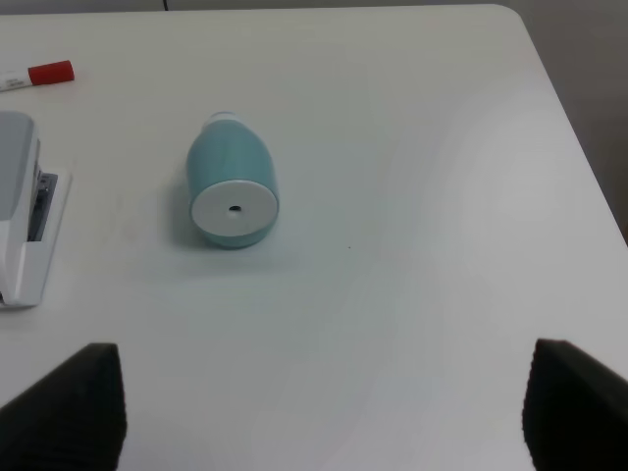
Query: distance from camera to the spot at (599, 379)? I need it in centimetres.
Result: That's 10.0cm.
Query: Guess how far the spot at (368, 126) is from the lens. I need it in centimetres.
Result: About 54.6cm.
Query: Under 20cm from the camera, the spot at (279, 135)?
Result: No
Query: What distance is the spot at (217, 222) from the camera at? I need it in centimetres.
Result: The camera is 41.3cm from the spot at (217, 222).
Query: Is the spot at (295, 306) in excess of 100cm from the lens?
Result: No
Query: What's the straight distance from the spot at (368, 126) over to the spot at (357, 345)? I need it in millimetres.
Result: Around 226mm.
